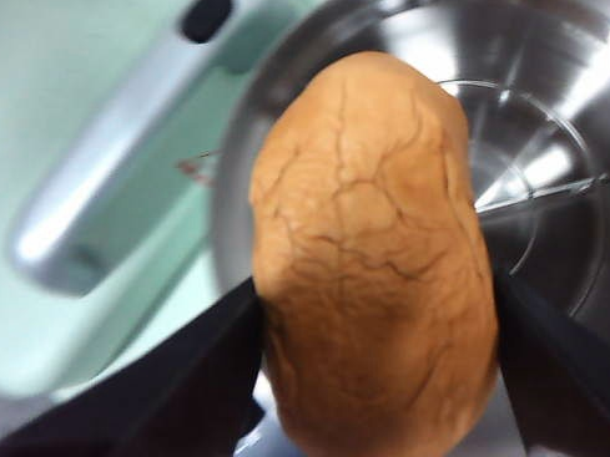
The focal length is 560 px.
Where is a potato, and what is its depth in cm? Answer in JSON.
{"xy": [372, 267], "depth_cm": 10.5}
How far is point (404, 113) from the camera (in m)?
0.11
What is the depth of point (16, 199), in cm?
23.8
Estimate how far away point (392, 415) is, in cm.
10.2
